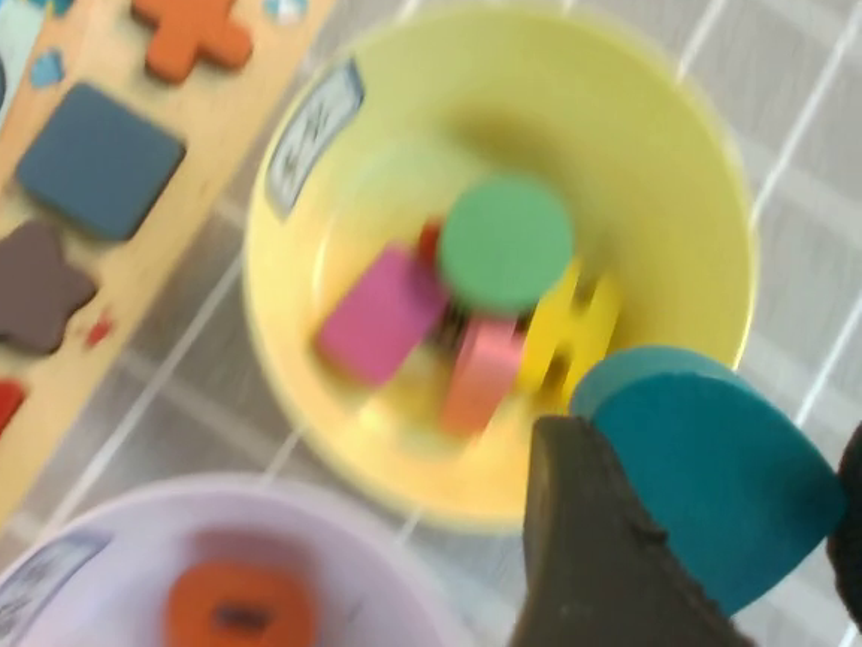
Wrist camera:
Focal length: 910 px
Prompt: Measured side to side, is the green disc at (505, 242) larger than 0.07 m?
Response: no

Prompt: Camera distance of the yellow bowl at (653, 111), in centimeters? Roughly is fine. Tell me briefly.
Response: The yellow bowl at (653, 111) sits 24 cm from the camera.

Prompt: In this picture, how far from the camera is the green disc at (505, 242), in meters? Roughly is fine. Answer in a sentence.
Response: Seen from the camera, the green disc at (505, 242) lies at a depth of 0.24 m.

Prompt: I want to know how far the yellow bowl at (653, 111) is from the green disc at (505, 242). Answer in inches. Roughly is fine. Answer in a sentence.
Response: Measured in 3D, the distance from the yellow bowl at (653, 111) to the green disc at (505, 242) is 2 in.

